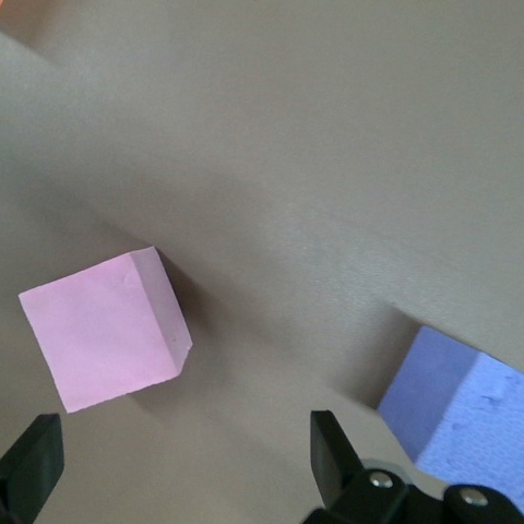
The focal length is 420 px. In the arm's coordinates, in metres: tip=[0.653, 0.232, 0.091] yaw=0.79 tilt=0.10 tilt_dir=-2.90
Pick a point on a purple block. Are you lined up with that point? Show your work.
Purple block: pixel (473, 420)
Spot straight below the gripper: (209, 351)
Error right in the picture ≈ 0.124 m
Error up in the picture ≈ -0.015 m
Picture right, in the arm's axes = (cos(yaw), sin(yaw)) = (cos(0.79), sin(0.79)) = (0.704, 0.710)
Picture up, in the arm's axes = (-sin(yaw), cos(yaw)) = (-0.710, 0.704)
Move = error right × picture right + error up × picture up = 0.124 × (0.704, 0.710) + (-0.015) × (-0.710, 0.704) = (0.098, 0.077) m
New position = tip + move = (0.653, 0.232) + (0.098, 0.077) = (0.751, 0.309) m
Length of the move = √(0.098² + 0.077²) = 0.125 m
Lined up (within 0.02 m)? 0.125 ≥ 0.02, so no
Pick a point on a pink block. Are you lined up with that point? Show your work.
Pink block: pixel (107, 322)
Spot straight below the gripper: (209, 351)
Error right in the picture ≈ -0.042 m
Error up in the picture ≈ 0.031 m
Picture right, in the arm's axes = (cos(yaw), sin(yaw)) = (cos(0.79), sin(0.79)) = (0.704, 0.710)
Picture up, in the arm's axes = (-sin(yaw), cos(yaw)) = (-0.710, 0.704)
Move = error right × picture right + error up × picture up = -0.042 × (0.704, 0.710) + 0.031 × (-0.710, 0.704) = (-0.052, -0.008) m
New position = tip + move = (0.653, 0.232) + (-0.052, -0.008) = (0.601, 0.224) m
Length of the move = √((-0.052)² + (-0.008)²) = 0.053 m
Lined up (within 0.02 m)? 0.053 ≥ 0.02, so no
